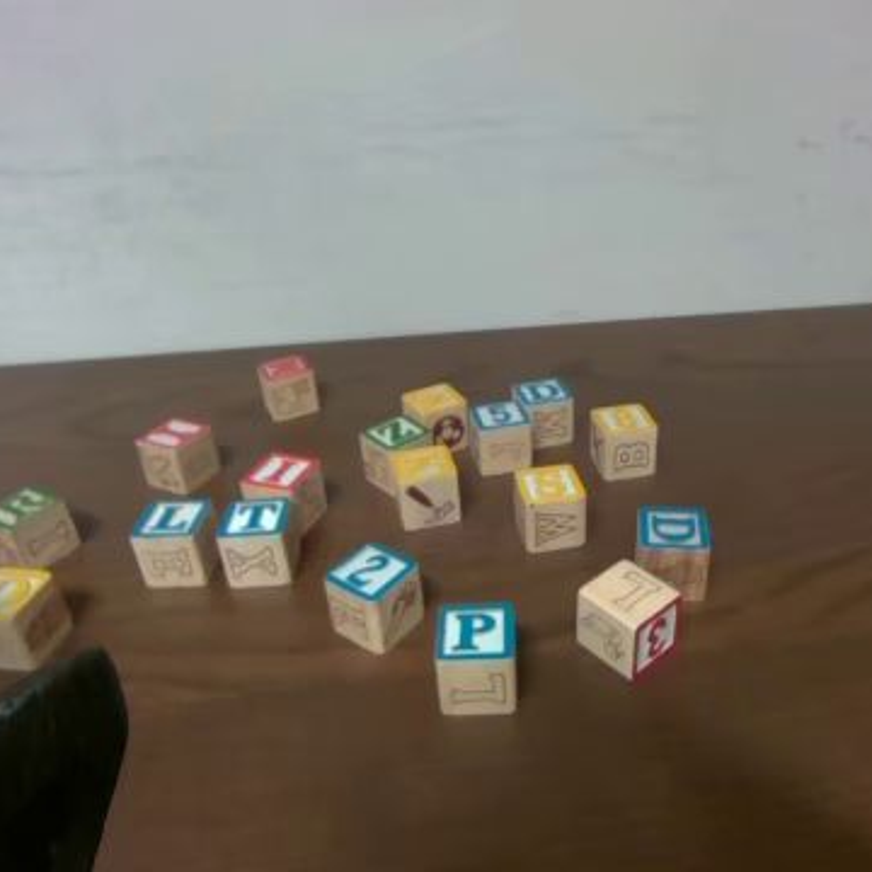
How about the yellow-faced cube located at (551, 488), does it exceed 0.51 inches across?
yes
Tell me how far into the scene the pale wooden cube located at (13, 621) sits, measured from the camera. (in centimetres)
roughly 31.3 centimetres
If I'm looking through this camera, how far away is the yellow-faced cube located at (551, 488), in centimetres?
roughly 38.1 centimetres
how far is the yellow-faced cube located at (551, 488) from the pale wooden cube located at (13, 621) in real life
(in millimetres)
roughly 235 millimetres
